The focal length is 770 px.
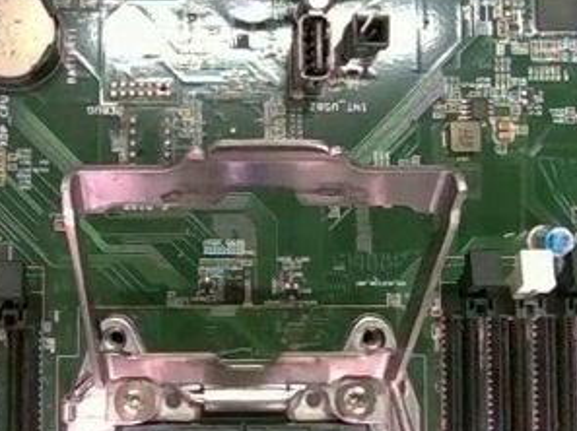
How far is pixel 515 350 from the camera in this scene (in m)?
0.17

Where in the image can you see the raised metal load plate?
(253, 197)

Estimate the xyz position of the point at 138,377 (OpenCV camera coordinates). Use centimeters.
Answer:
(-3.2, 3.5, 16.1)

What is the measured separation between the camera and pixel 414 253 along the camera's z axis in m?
0.17

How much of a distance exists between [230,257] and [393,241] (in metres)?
0.04

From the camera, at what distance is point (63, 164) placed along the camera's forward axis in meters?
0.17

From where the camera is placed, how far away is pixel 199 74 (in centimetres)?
17.3

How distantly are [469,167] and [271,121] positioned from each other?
0.05 meters

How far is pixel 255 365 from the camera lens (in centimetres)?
16.6

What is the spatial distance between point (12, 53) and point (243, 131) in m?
0.05

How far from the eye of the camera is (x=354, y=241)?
0.17m

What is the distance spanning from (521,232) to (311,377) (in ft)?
0.19

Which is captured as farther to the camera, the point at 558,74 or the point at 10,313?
the point at 558,74

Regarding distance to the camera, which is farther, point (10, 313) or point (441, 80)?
point (441, 80)

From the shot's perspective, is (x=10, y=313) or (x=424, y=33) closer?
(x=10, y=313)

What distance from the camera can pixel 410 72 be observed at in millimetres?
178

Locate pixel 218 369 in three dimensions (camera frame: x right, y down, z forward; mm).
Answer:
(-15, 33, 164)

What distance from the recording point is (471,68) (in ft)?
0.59
